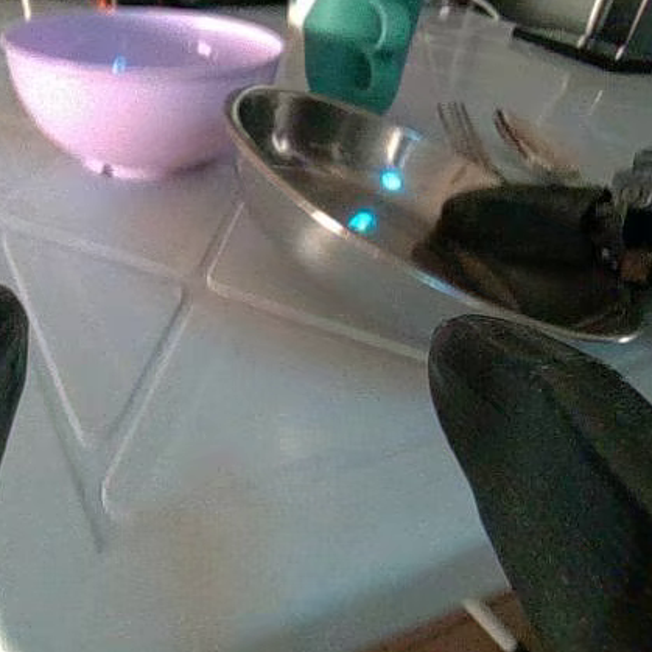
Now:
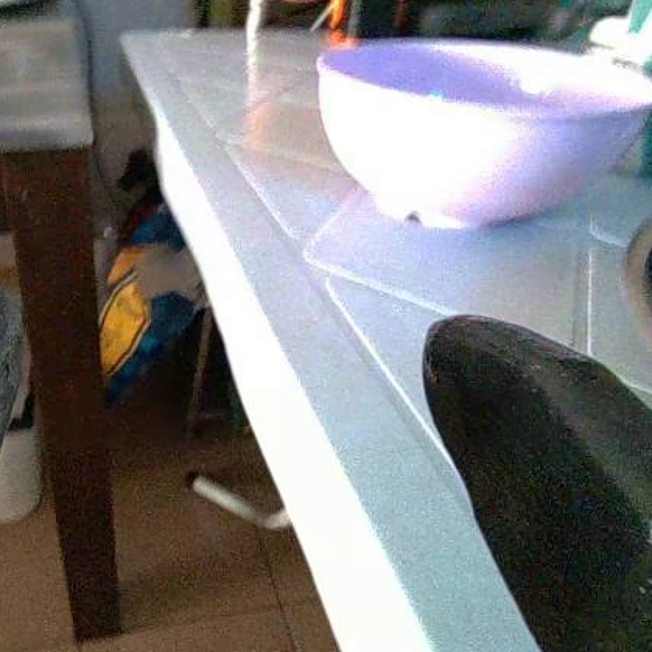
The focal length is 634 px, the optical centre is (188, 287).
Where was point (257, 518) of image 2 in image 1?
hidden
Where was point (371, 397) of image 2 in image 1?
hidden
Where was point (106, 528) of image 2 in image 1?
out of view
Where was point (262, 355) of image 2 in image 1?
out of view
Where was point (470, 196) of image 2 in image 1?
[143, 150]
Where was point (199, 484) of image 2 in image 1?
hidden
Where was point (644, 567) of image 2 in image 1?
on the gripper
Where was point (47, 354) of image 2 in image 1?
out of view
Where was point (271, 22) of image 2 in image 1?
out of view
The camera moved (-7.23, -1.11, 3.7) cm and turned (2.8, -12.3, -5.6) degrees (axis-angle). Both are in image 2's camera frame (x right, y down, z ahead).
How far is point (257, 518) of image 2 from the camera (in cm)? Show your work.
Match in image 1: hidden, so can't triangulate
Depth by eye ≈ 90.9 cm
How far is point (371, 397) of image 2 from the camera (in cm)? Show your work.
Match in image 1: hidden, so can't triangulate
Depth by eye ≈ 19.0 cm
